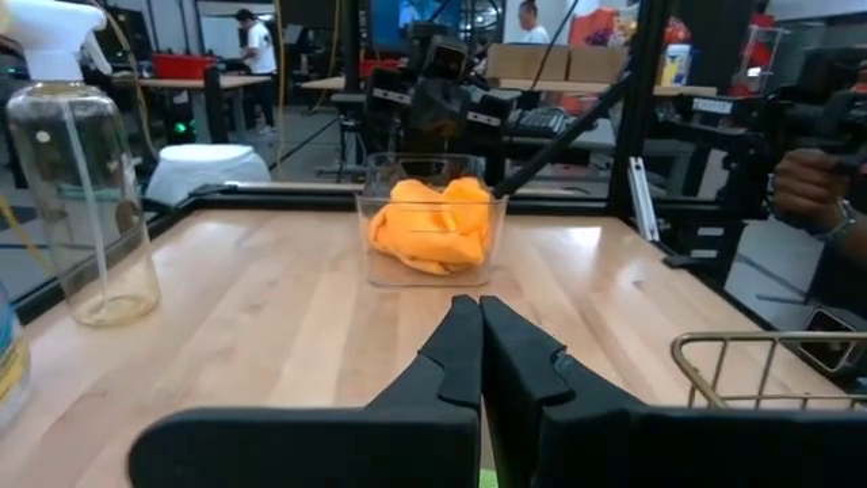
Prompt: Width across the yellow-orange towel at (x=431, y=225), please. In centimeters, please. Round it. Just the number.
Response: 14

